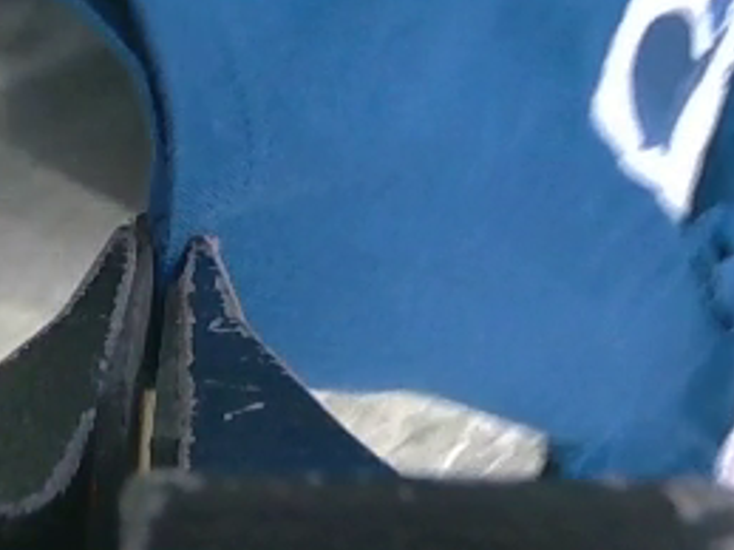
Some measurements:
Order the point at (361, 276) and the point at (41, 369) by distance to the camera: which is closest?
The point at (41, 369)
What distance is the point at (545, 15) from the camera at, in cm?
34.0 centimeters
depth check: the point at (514, 92) beyond the point at (247, 415)? Yes or no?
Yes
In this picture, how far from the camera is the point at (89, 477), in cm?
7.2 centimeters
Is the point at (641, 89) out past 100 centimeters from the camera? Yes or no?
No
Using depth, how far is the point at (641, 89) from the point at (89, 477), in cm?
39.0 centimeters
How long would a straight line from the point at (545, 15) to the point at (514, 92) be, in cm?
2.5 centimeters
